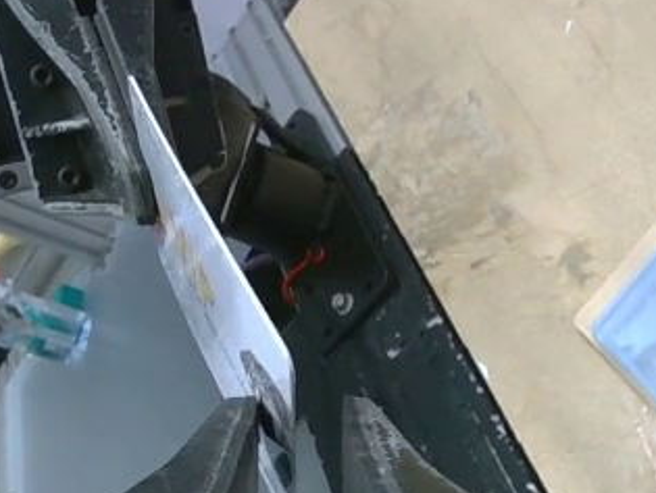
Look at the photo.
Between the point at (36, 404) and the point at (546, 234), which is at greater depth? the point at (36, 404)
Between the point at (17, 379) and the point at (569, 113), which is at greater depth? the point at (17, 379)
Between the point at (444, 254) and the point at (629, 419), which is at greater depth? the point at (444, 254)
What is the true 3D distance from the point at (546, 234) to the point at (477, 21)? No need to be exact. 16 centimetres
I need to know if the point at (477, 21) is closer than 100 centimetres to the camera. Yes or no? yes
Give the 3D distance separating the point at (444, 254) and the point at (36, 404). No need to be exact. 57 centimetres
